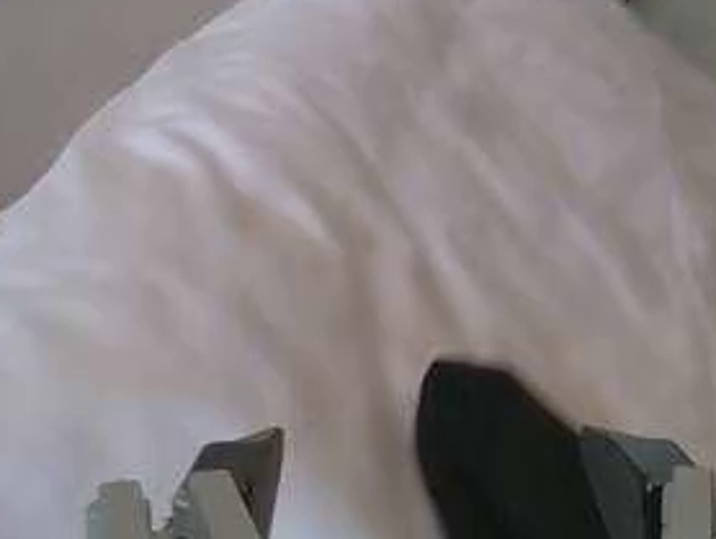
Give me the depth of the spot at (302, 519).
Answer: The spot at (302, 519) is at a depth of 28.7 centimetres.
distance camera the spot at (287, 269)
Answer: The estimated depth of the spot at (287, 269) from the camera is 36.7 centimetres.
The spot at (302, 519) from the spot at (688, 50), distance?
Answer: Going straight from the spot at (302, 519) to the spot at (688, 50) covers 335.2 centimetres.
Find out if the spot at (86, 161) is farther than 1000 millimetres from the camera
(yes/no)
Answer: No.
